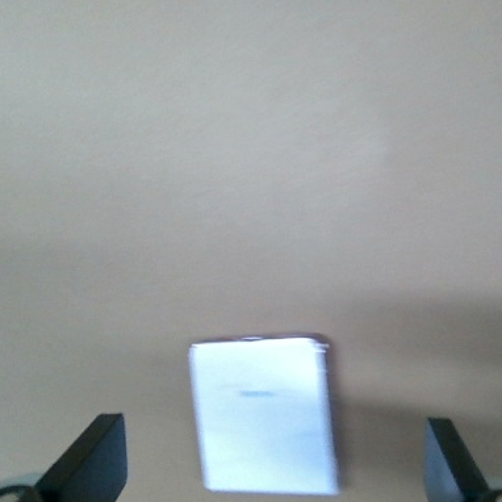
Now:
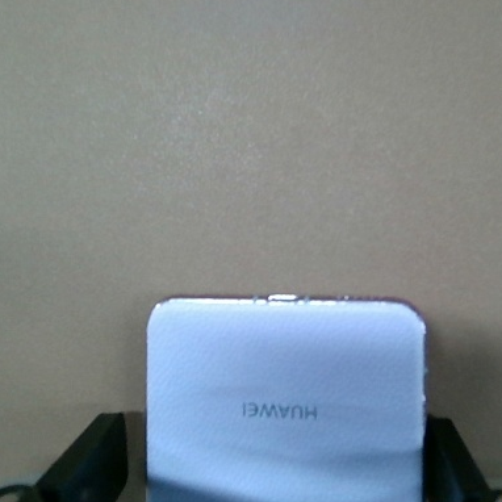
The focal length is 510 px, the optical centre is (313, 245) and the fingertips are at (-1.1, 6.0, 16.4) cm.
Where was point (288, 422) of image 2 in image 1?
[262, 400]
